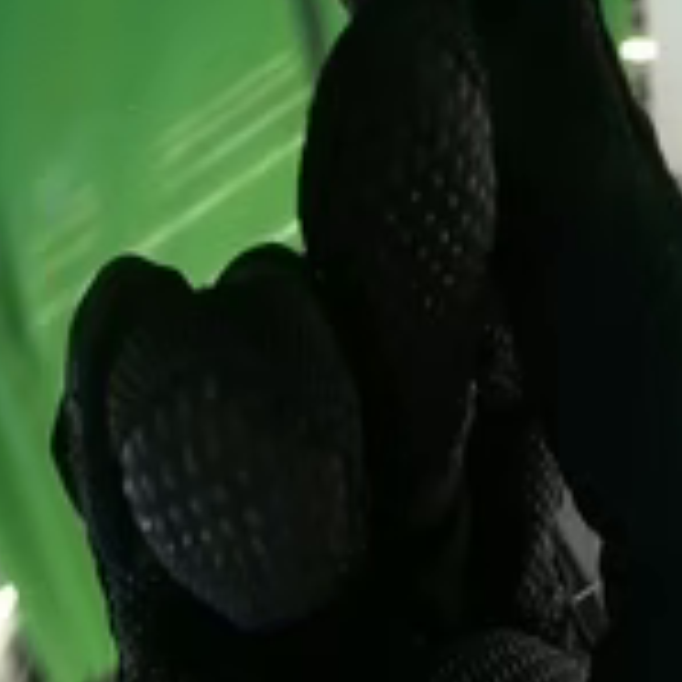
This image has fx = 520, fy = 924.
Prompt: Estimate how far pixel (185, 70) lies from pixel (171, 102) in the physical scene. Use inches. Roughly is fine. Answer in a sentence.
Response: Pixel (171, 102) and pixel (185, 70) are 2 in apart.

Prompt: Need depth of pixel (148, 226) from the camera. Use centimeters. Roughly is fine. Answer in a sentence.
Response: The range from the camera to pixel (148, 226) is 120 cm.

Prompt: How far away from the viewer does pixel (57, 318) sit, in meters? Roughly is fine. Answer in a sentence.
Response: The camera is separated from pixel (57, 318) by 1.27 m.

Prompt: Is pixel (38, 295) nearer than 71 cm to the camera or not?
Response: no

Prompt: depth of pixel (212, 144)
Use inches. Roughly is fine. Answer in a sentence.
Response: The estimated depth of pixel (212, 144) from the camera is 45 in.

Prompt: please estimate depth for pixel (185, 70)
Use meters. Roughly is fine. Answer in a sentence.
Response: Pixel (185, 70) sits 1.12 m from the camera.

